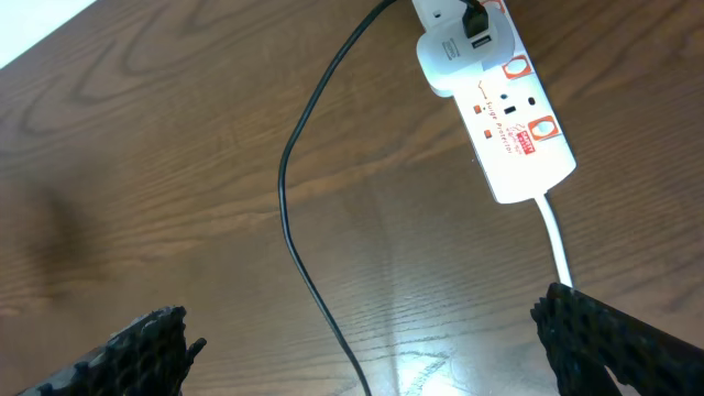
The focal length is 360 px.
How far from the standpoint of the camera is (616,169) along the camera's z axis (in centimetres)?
28.4

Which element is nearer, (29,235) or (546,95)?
(546,95)

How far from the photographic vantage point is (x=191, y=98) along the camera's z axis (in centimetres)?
41.3

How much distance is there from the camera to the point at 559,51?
0.974ft

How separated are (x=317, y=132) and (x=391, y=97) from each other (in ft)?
0.27

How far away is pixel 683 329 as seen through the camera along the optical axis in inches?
10.63

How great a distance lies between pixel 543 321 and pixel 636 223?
0.26 metres

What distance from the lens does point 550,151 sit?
0.908 ft

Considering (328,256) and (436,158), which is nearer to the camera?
(436,158)

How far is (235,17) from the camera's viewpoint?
1.293ft

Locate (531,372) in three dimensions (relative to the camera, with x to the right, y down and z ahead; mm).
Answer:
(156, 150, 302)

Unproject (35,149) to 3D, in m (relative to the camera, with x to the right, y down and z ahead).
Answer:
(-0.440, -0.067, 0.496)

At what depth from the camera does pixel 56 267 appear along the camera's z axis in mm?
483

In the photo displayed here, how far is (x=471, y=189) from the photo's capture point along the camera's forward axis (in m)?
0.32

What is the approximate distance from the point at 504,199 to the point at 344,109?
0.563 feet

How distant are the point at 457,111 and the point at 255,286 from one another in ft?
0.89

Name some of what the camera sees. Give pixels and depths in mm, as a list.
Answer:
- socket [497,98]: 287 mm
- charger [286,224]: 370 mm

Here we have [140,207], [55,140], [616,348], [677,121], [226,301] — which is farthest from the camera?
[55,140]
